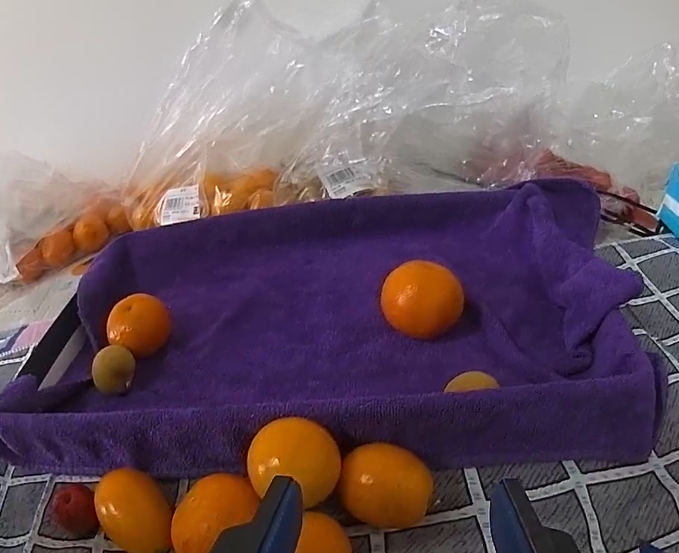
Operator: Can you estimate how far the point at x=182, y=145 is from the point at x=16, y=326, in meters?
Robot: The distance is about 0.227 meters.
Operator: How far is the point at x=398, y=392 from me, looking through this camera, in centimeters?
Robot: 21.0 centimeters, roughly.
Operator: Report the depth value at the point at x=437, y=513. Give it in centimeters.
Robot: 15.7 centimeters or so.
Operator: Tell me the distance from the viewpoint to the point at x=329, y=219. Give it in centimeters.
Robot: The camera is 34.2 centimeters from the point at x=329, y=219.
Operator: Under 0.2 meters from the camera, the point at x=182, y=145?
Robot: No
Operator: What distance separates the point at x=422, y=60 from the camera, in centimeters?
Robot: It's 32.2 centimeters away.
